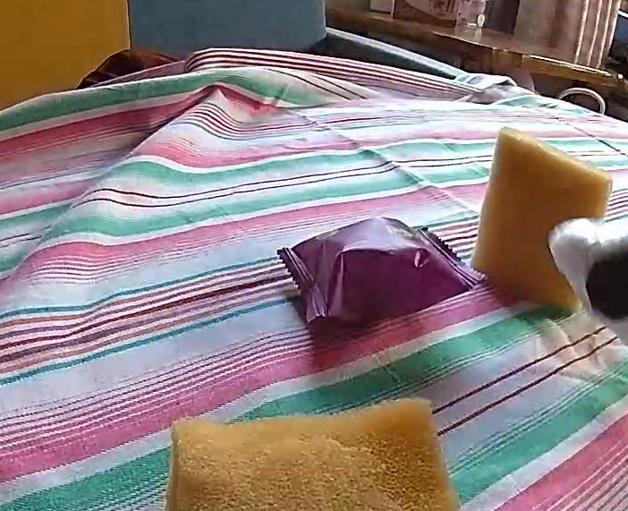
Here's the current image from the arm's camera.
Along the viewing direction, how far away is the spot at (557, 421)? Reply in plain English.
The estimated depth of the spot at (557, 421) from the camera is 0.161 m.
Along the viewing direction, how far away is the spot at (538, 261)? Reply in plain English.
The estimated depth of the spot at (538, 261) from the camera is 0.225 m.
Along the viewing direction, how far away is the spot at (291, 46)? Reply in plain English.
The estimated depth of the spot at (291, 46) from the camera is 0.977 m.
